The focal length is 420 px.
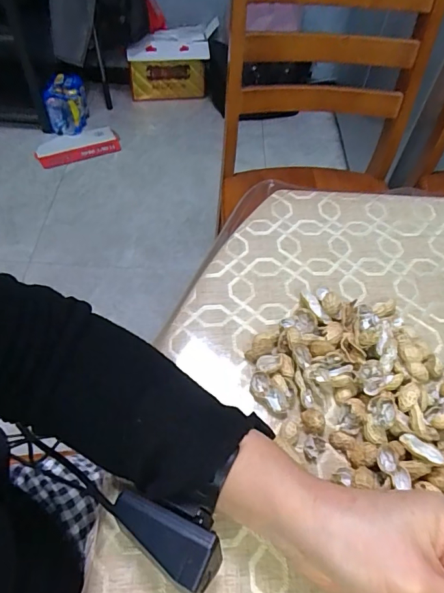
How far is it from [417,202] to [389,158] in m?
0.614

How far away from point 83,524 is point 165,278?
96.3 cm

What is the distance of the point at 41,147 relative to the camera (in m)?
1.677

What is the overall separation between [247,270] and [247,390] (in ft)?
0.432

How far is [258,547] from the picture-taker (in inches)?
11.22

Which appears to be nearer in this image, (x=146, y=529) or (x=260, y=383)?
(x=146, y=529)

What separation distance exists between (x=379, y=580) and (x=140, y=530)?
13.4cm

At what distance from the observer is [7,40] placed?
1.487 metres

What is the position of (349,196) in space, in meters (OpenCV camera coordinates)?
(0.154, -0.121, 0.509)

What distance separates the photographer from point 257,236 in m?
0.462

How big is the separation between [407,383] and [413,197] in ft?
0.916

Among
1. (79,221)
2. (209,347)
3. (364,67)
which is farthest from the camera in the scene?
(79,221)

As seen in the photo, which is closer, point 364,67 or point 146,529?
point 146,529

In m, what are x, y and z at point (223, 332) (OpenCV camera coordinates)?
(0.001, 0.032, 0.386)

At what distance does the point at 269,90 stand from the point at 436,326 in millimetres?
699

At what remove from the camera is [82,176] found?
1549 millimetres

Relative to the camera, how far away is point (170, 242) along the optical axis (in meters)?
1.410

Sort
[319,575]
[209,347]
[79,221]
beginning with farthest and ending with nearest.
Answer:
[79,221] > [209,347] > [319,575]

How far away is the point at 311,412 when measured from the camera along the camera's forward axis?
1.071 ft

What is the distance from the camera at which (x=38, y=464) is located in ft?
1.640

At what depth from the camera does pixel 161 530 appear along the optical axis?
248mm

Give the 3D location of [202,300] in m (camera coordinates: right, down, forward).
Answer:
(-0.019, 0.003, 0.403)

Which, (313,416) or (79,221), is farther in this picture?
(79,221)
